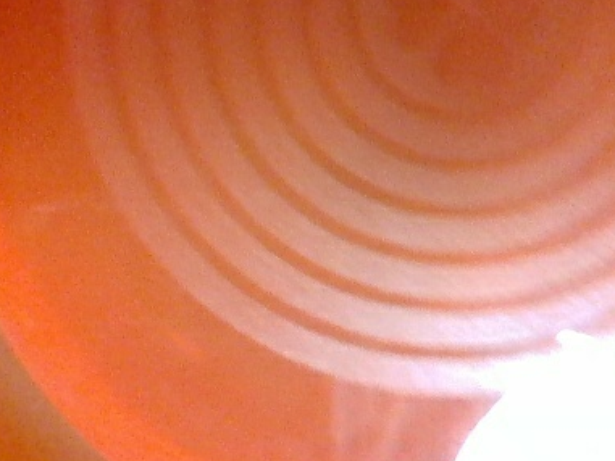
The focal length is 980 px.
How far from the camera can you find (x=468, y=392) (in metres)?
0.146

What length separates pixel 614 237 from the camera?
0.144 metres

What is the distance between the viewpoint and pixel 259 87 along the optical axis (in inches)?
5.59

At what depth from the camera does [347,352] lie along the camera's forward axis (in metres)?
0.145

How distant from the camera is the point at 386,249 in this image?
144 millimetres

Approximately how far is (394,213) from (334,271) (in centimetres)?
1.2

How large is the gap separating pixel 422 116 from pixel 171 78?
3.7 centimetres

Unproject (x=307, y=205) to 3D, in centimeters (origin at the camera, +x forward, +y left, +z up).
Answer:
(14.3, 0.0, 0.4)

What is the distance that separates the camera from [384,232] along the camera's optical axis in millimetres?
144

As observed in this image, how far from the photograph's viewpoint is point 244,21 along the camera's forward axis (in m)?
0.141

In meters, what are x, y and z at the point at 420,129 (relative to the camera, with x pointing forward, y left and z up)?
(0.142, -0.016, 0.015)

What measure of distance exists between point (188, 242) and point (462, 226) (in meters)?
0.040

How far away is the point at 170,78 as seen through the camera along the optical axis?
0.464 ft

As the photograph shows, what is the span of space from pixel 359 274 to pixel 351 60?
3.1 cm

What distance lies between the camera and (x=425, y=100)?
142 mm

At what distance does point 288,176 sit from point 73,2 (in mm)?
40

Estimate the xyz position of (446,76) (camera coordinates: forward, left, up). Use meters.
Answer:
(0.141, -0.020, 0.022)
